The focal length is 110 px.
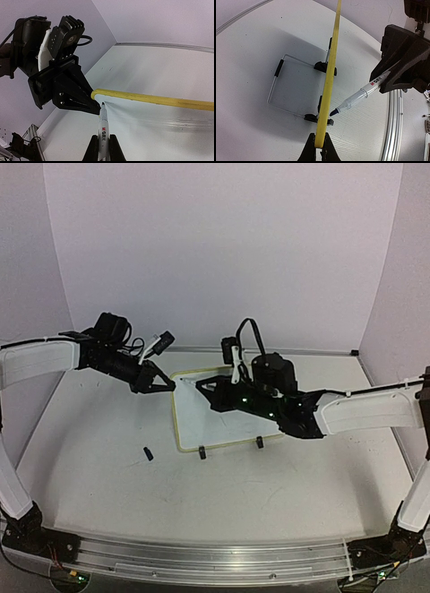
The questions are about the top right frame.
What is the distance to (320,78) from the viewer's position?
0.342m

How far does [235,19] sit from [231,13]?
0.034 m

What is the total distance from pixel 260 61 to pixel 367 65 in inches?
16.18

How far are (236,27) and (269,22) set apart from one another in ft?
0.444

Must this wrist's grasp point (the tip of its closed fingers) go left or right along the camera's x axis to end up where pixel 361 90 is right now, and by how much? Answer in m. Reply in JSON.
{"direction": "right", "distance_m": 0.035}

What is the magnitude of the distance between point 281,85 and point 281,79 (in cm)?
1.6

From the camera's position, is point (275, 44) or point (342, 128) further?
point (275, 44)

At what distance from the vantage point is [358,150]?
0.896ft

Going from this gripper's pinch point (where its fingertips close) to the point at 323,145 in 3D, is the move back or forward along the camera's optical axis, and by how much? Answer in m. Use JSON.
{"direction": "back", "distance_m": 0.023}

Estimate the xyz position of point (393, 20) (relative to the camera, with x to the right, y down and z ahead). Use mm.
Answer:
(430, -339, 510)

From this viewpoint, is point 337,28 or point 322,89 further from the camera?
point 322,89

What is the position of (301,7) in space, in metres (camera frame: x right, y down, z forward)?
(-0.096, -0.363, 0.502)

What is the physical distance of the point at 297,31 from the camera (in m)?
0.406

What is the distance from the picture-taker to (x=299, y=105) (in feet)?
0.925

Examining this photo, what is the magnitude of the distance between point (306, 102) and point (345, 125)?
127 millimetres

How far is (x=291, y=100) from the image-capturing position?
280mm

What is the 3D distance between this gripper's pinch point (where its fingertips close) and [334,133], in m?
0.209

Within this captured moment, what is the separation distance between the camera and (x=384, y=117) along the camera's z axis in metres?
0.367

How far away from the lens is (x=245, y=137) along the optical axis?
195 millimetres

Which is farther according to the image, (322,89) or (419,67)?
(322,89)

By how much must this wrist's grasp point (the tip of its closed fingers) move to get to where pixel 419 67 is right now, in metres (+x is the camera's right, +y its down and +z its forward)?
(0.129, -0.066, 0.015)

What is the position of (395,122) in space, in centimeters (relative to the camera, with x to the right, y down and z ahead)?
(29.8, 17.3, 36.2)

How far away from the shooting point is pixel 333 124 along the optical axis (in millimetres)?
283

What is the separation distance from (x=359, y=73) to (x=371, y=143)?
0.255 metres

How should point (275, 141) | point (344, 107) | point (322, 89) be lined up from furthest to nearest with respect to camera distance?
1. point (322, 89)
2. point (275, 141)
3. point (344, 107)

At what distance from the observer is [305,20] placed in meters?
0.456

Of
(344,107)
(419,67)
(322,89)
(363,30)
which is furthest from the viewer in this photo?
(363,30)
